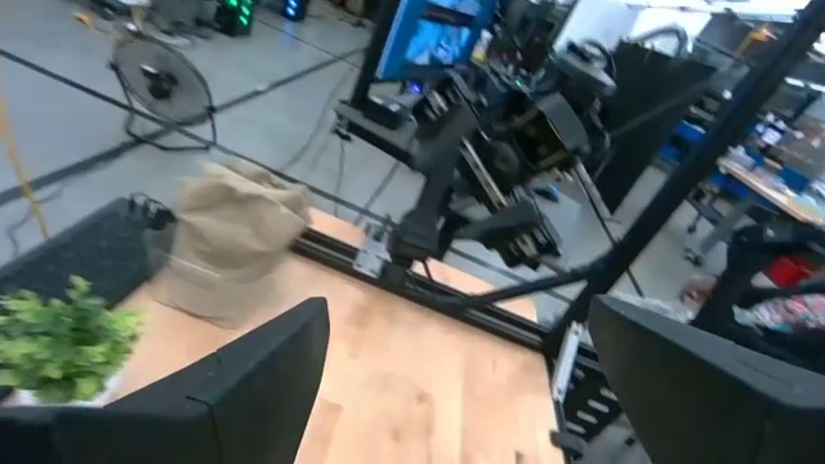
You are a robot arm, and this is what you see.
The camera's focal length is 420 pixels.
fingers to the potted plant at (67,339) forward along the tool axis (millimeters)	231
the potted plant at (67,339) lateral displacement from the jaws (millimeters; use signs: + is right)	-335
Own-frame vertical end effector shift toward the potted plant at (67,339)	down
